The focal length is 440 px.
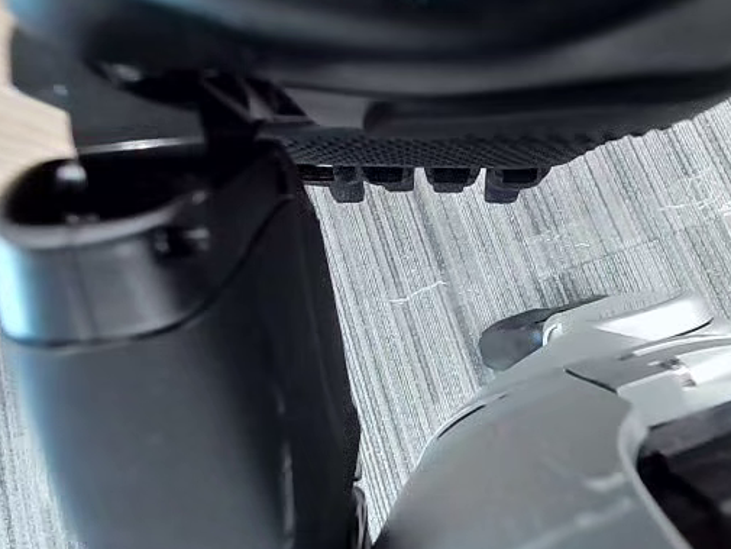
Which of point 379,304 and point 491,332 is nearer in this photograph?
point 491,332

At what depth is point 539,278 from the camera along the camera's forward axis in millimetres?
551

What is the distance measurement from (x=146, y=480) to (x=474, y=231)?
0.56m

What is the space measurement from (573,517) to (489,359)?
51.8cm

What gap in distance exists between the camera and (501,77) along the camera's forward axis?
57 millimetres

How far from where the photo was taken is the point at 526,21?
0.167 ft

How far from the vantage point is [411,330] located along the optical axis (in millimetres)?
603

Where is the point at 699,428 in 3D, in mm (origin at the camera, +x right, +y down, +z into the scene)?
(51, 23, 62)

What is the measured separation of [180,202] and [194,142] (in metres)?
0.01

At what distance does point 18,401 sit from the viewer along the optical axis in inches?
31.67

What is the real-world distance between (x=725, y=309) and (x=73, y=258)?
632mm

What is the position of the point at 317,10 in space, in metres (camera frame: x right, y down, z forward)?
(-0.005, -0.028, 0.046)

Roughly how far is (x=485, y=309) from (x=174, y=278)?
55.6cm

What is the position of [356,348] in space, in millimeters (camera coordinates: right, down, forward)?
(-11, 107, 627)

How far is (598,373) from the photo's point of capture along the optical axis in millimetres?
106

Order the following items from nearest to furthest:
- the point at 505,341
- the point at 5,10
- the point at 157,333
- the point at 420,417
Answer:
the point at 157,333 < the point at 5,10 < the point at 505,341 < the point at 420,417

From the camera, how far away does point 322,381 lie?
0.06 metres

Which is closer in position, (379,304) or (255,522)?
(255,522)

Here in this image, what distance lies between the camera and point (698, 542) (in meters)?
0.05

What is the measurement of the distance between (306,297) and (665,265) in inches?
22.86

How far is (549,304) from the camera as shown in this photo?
545 mm

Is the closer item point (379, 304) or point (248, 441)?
point (248, 441)

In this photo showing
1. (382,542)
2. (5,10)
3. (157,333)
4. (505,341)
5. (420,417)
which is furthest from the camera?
(420,417)
